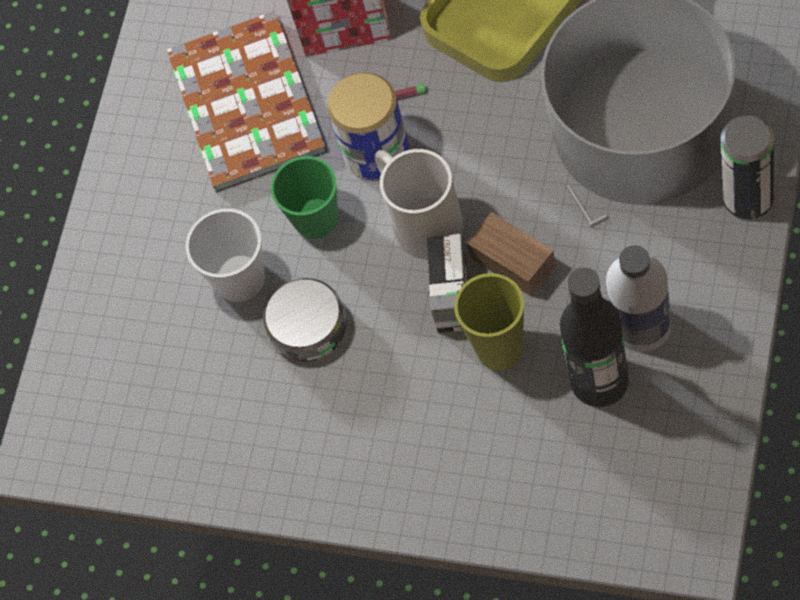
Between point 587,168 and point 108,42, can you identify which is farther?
point 108,42

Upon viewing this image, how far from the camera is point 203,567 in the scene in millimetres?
3296

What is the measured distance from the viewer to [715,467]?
2.372 m

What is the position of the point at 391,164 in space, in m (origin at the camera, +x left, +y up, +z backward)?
(0.009, 0.141, -2.457)

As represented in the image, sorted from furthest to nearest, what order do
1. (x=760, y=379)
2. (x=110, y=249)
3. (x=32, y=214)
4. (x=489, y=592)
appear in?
(x=32, y=214) → (x=489, y=592) → (x=110, y=249) → (x=760, y=379)

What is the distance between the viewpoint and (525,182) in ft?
8.343

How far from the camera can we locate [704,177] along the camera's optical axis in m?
2.504

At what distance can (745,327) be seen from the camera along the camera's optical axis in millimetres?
2433

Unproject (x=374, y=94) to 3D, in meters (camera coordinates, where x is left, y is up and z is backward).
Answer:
(0.027, 0.216, -2.488)

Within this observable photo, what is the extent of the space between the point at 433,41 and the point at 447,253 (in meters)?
0.289

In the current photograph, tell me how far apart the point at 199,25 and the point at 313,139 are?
218 mm

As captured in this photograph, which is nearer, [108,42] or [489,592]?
[489,592]

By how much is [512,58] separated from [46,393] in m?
0.626

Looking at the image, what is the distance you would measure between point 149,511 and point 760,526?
3.533 feet

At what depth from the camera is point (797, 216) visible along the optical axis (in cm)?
340.3

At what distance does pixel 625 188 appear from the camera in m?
2.481

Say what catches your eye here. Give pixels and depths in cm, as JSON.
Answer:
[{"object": "bottle", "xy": [640, 298], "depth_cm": 233.6}, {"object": "can", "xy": [748, 167], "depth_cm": 238.0}]

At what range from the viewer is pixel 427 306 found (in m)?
2.495
